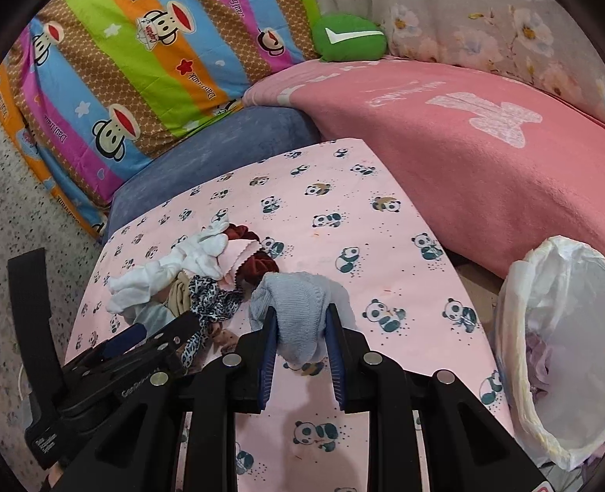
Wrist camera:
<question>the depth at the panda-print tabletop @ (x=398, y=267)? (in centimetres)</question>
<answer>22.0 cm</answer>
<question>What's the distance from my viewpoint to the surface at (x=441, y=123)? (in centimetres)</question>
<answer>30.8 cm</answer>
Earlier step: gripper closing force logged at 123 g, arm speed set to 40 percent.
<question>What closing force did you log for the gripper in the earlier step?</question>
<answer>123 g</answer>
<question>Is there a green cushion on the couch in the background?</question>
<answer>Yes, a green cushion with a white mark is on the couch.</answer>
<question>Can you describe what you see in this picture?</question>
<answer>Your black gripper is at a grey piece of fabric on a pink panda-print table, beside a pile of small cloth items, with a white bag-lined container on the right and a couch with a pink cover behind.</answer>
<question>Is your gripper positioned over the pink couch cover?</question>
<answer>No, it is over the table with the panda print.</answer>
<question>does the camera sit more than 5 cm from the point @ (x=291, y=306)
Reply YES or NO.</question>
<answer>YES</answer>
